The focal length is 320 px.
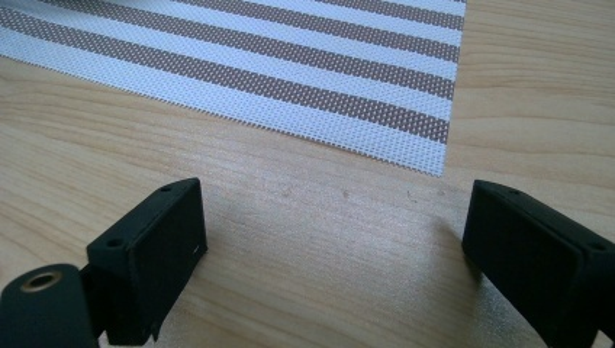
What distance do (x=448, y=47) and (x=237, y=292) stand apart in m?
0.138

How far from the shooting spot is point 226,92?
13.2 cm

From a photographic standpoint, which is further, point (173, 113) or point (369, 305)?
point (173, 113)

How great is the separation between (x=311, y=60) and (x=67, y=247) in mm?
116

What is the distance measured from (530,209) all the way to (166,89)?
0.439ft

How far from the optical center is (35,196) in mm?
110

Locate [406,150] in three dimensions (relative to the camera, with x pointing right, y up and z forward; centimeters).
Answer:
(3.8, 0.9, 11.9)

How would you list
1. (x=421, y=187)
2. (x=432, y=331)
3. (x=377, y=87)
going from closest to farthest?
1. (x=432, y=331)
2. (x=421, y=187)
3. (x=377, y=87)

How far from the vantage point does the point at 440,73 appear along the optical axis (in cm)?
13.7

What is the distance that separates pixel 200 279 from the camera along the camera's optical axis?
0.317ft

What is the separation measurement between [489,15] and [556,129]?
7.1 centimetres

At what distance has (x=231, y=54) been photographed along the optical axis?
142 mm

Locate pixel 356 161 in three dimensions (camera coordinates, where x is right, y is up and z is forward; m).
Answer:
(0.018, 0.005, 0.117)

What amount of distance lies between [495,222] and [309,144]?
67mm

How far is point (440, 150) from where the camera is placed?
11.9 centimetres

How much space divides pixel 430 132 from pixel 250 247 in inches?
3.15

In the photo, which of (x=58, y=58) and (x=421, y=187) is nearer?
(x=421, y=187)

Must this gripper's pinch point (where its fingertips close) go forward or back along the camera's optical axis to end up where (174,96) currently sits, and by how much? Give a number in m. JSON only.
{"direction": "forward", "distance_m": 0.018}

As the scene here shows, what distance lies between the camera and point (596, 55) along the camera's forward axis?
0.472 ft

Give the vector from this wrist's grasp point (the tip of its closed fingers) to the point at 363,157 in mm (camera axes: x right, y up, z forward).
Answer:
(12, 15, 5)

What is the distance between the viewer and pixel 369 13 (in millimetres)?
155

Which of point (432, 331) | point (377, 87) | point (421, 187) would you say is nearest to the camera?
point (432, 331)

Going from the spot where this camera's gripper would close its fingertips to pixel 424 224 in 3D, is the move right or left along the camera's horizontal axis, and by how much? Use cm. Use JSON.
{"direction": "right", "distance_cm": 3.1}

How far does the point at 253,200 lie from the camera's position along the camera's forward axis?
109mm

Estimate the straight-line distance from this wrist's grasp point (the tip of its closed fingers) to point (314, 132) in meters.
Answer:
0.027

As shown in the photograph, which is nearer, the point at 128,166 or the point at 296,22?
the point at 128,166

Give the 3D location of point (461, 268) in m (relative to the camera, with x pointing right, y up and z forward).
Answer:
(0.049, -0.030, 0.098)
